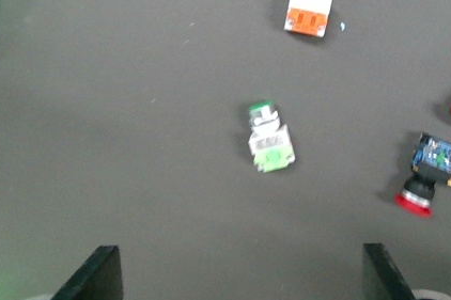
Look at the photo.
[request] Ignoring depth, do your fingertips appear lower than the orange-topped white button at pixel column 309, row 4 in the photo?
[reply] yes
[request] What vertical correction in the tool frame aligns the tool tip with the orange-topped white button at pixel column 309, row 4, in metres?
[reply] up by 0.142
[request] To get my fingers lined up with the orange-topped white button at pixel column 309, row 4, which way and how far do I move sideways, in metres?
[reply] right by 0.045
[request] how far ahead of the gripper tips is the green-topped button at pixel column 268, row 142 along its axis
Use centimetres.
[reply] 23.1
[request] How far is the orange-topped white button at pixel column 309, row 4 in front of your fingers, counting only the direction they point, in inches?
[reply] 8.4
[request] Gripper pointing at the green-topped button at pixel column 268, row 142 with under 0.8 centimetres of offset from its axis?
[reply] no
